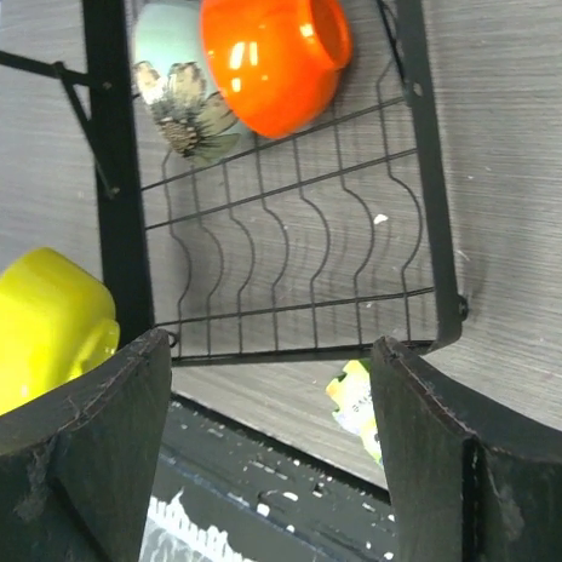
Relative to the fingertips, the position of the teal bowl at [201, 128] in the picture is higher.
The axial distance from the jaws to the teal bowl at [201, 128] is 0.222 m.
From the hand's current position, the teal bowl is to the left.
